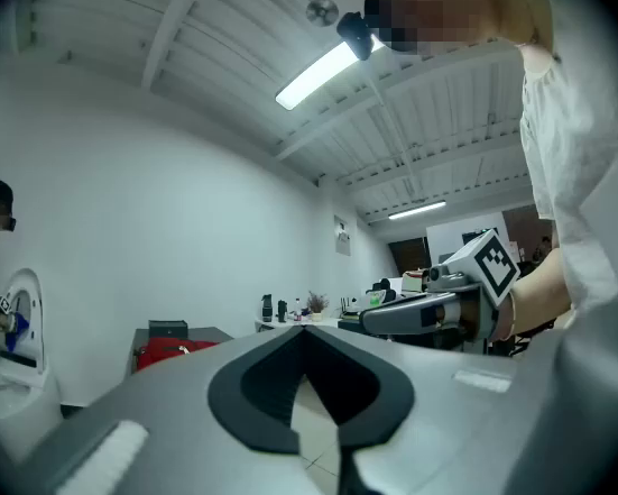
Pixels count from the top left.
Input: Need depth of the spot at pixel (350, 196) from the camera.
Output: 301.5cm
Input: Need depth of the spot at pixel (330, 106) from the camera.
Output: 146.4cm
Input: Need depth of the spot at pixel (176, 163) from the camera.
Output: 106.5cm
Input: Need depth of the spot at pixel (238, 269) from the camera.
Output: 140.6cm
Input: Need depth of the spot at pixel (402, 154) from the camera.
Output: 207.6cm
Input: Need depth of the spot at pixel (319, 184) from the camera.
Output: 259.8cm
